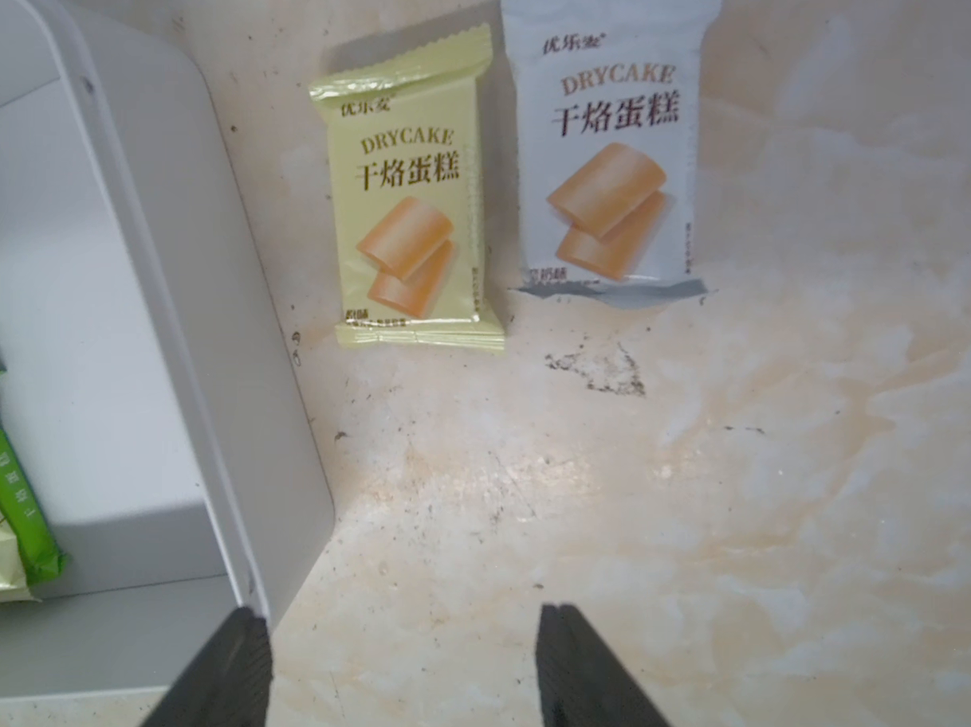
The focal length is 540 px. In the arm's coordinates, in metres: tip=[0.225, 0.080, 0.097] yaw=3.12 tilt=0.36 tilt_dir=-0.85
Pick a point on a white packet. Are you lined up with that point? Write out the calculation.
White packet: pixel (605, 21)
Going straight down, the gripper lands at: (475, 412)
Gap right in the picture ~ 0.032 m
Gap up in the picture ~ 0.108 m
Picture right, in the arm's axes = (cos(yaw), sin(yaw)) = (cos(3.12), sin(3.12)) = (-1.000, 0.022)
Picture up, in the arm's axes = (-sin(yaw), cos(yaw)) = (-0.022, -1.000)
Move = gap right * picture right + gap up * picture up = 0.032 * (-1.000, 0.022) + 0.108 * (-0.022, -1.000) = (-0.034, -0.107) m
Goal = tip + move = (0.225, 0.080) + (-0.034, -0.107) = (0.191, -0.027) m
Distance to move = sqrt((-0.034)**2 + (-0.107)**2) = 0.112 m
Lined up (within 0.02 m)? 0.112 >= 0.02, so no
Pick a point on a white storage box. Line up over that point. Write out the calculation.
White storage box: pixel (41, 117)
Going straight down, the gripper lands at: (475, 412)
Gap right in the picture ~ -0.157 m
Gap up in the picture ~ 0.090 m
Picture right, in the arm's axes = (cos(yaw), sin(yaw)) = (cos(3.12), sin(3.12)) = (-1.000, 0.022)
Picture up, in the arm's axes = (-sin(yaw), cos(yaw)) = (-0.022, -1.000)
Move = gap right * picture right + gap up * picture up = -0.157 * (-1.000, 0.022) + 0.090 * (-0.022, -1.000) = (0.155, -0.093) m
Goal = tip + move = (0.225, 0.080) + (0.155, -0.093) = (0.380, -0.013) m
Distance to move = sqrt(0.155**2 + (-0.093)**2) = 0.181 m
Lined up to begin with (within 0.02 m)? 0.181 >= 0.02, so no
